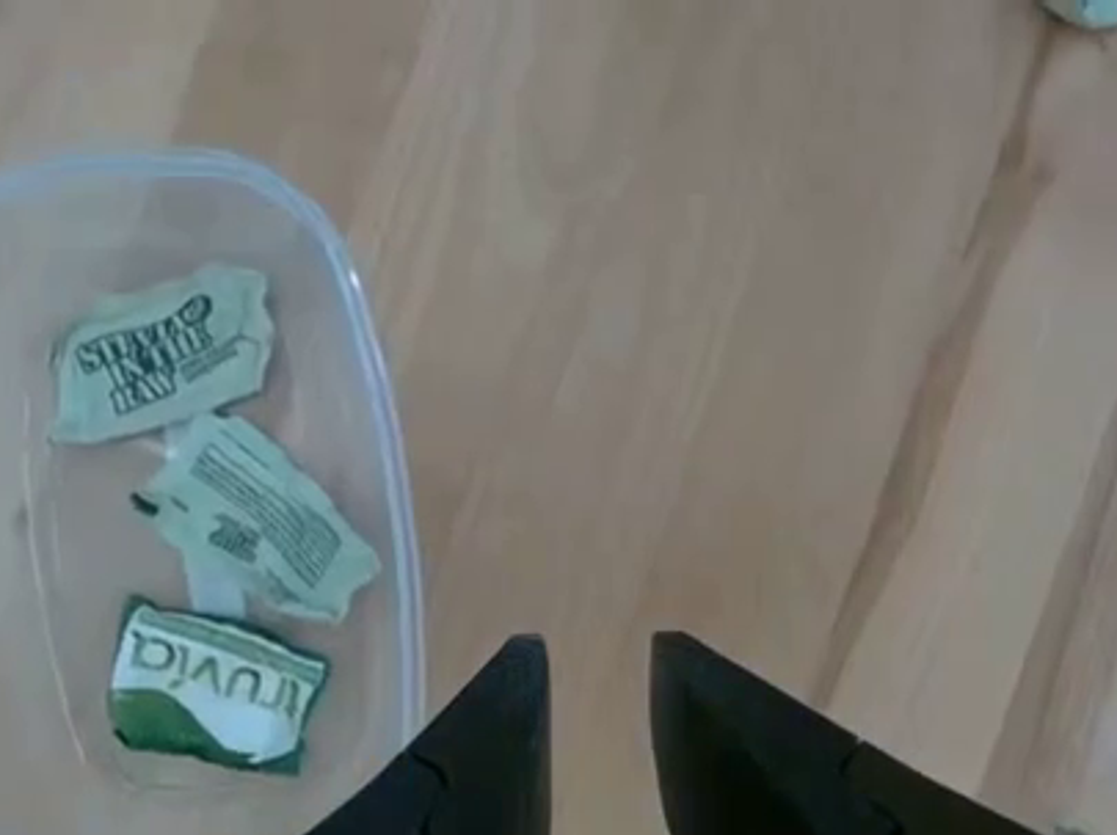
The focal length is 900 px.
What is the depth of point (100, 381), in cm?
20.0
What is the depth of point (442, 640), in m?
0.208
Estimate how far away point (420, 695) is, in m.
0.207
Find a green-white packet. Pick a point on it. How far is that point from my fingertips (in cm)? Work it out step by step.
Where the fingertips would meet: at (592, 661), depth ≈ 11.0 cm
Green-white packet: at (235, 505), depth ≈ 20.3 cm
Forward = object depth - fingertip depth = 20.3 - 11.0 = 9.3 cm
Right of the fingertips ≈ -7.2 cm
Down from the fingertips ≈ -1.9 cm
Total distance = √(forward² + right² + down²) = √(9.3² + (-7.2)² + (-1.9)²) = 11.9 cm
